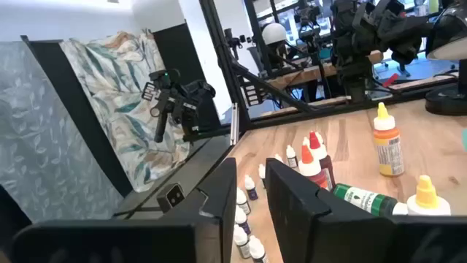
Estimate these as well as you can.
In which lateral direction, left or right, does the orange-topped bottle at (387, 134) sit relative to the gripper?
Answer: Right.
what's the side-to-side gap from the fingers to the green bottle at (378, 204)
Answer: Right by 16.8 centimeters.
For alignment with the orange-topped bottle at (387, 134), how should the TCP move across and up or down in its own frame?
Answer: Right by 22.1 centimeters / down by 7.4 centimeters.
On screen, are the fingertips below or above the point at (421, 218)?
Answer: Above.
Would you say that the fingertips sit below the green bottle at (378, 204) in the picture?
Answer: No.
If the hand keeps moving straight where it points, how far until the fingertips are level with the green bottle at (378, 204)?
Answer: Approximately 14.5 centimeters.
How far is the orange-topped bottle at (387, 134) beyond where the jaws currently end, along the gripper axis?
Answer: Approximately 23.6 centimeters.
